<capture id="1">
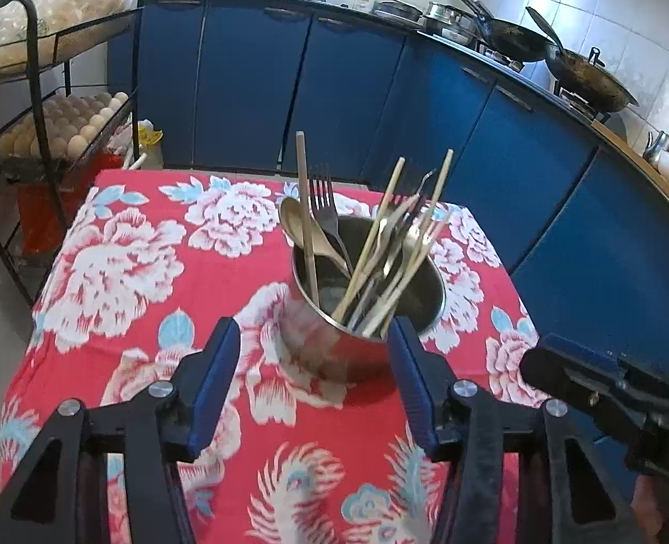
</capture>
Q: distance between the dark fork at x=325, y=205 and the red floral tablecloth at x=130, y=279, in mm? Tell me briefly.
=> Looks like 192 millimeters.
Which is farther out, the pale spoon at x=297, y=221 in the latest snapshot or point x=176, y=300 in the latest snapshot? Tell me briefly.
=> Probably point x=176, y=300 in the latest snapshot.
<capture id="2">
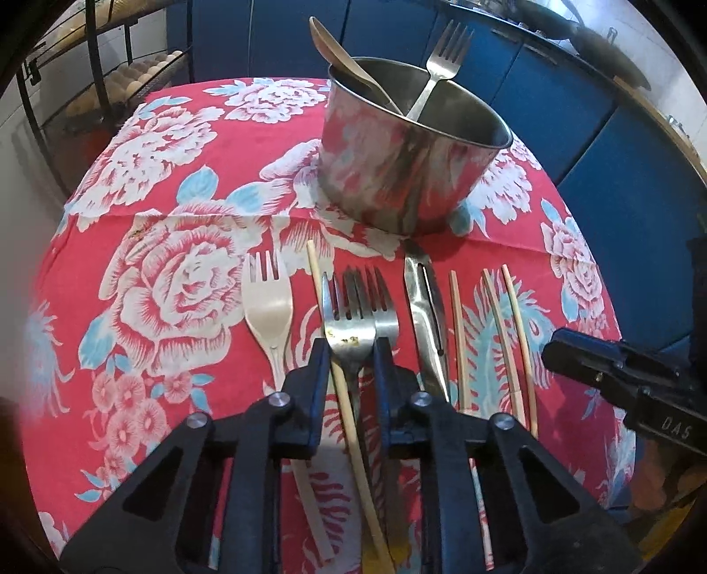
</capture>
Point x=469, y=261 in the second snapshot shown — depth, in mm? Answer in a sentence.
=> Point x=469, y=261 in the second snapshot shown sits about 178 millimeters away.
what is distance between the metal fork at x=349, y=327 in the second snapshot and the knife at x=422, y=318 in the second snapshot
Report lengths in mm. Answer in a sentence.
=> That's roughly 43 millimeters.
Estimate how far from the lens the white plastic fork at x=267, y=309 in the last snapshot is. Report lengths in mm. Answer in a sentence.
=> The depth is 131 millimeters.
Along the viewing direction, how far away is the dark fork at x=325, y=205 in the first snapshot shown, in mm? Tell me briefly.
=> Depth: 260 millimeters.
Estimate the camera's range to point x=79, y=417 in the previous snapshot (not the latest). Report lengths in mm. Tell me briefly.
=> About 56 millimeters from the camera.
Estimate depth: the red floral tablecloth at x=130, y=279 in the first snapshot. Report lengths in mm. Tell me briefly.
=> Looks like 260 millimeters.
